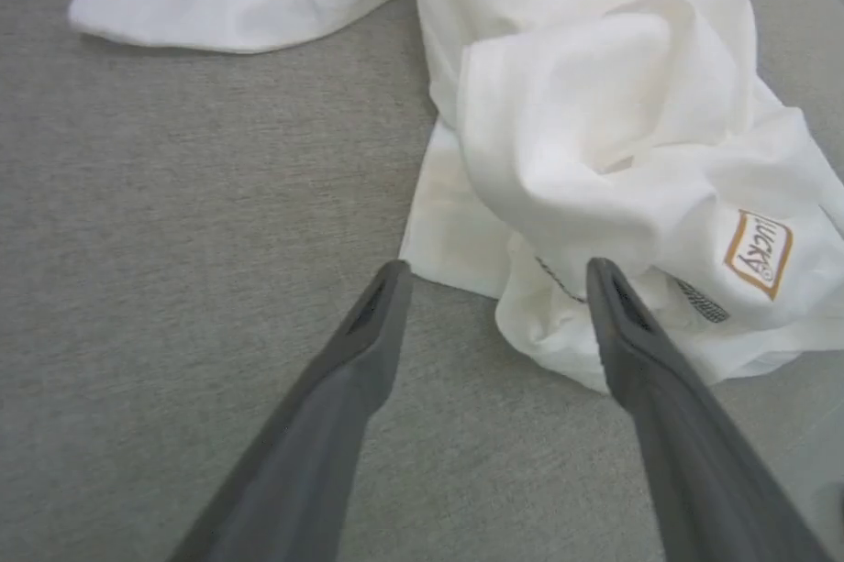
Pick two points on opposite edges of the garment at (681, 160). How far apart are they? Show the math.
Real span: about 16.9 cm
Edges: (424, 160), (827, 160)
Span in the image = 827 - 424 = 403 px
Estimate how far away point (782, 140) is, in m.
0.18
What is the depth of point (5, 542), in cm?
10.1
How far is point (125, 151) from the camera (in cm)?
13.6
